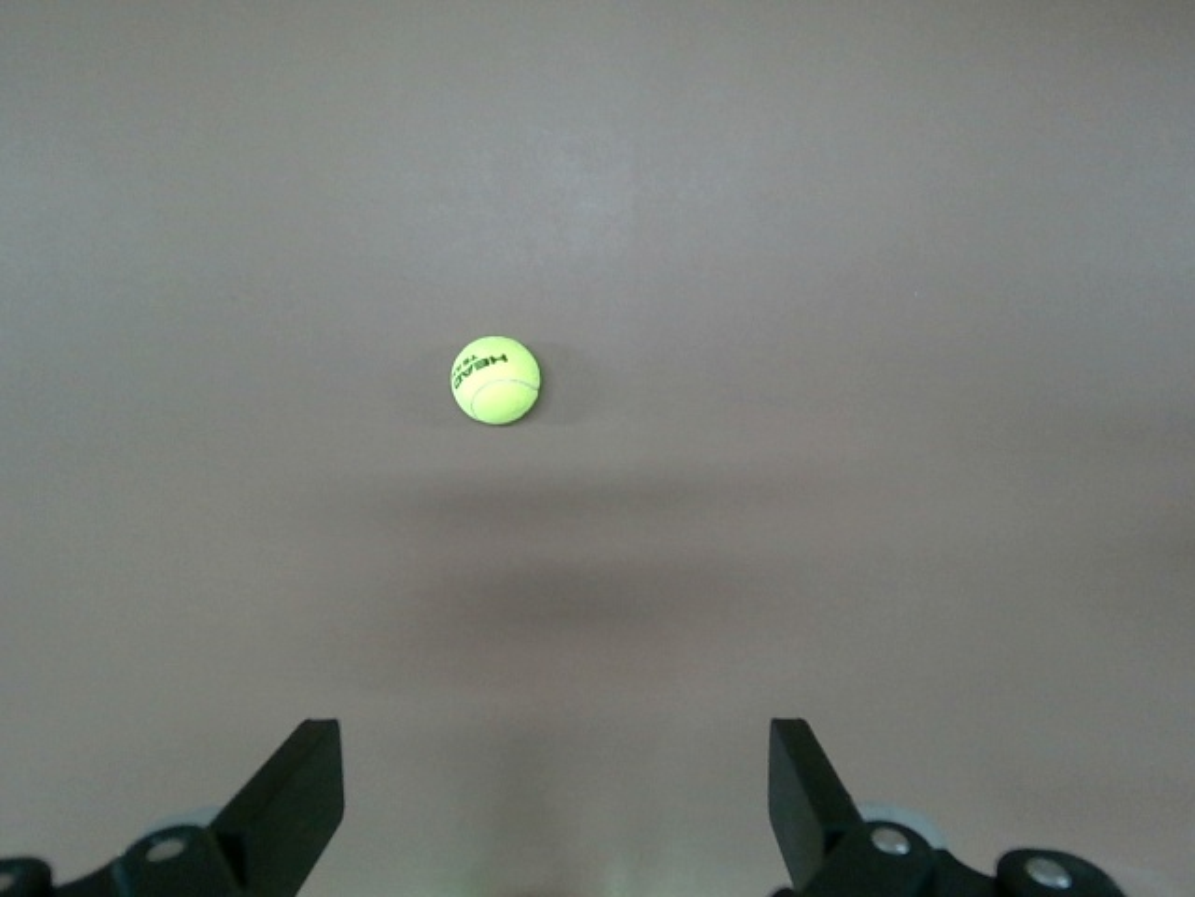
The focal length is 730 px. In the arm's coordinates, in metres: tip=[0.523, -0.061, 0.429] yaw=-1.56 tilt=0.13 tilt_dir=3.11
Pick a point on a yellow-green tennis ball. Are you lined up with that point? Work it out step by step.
Yellow-green tennis ball: pixel (495, 372)
Going straight down, the gripper lands at: (592, 415)
Offset right in the picture ≈ -0.068 m
Offset up in the picture ≈ 0.043 m
Picture right, in the arm's axes = (cos(yaw), sin(yaw)) = (cos(-1.56), sin(-1.56)) = (0.011, -1.000)
Picture up, in the arm's axes = (-sin(yaw), cos(yaw)) = (1.000, 0.011)
Move = offset right × picture right + offset up × picture up = -0.068 × (0.011, -1.000) + 0.043 × (1.000, 0.011) = (0.042, 0.068) m
New position = tip + move = (0.523, -0.061) + (0.042, 0.068) = (0.565, 0.007) m
Distance to move = √(0.042² + 0.068²) = 0.080 m
Lined up (within 0.02 m)? 0.080 ≥ 0.02, so no
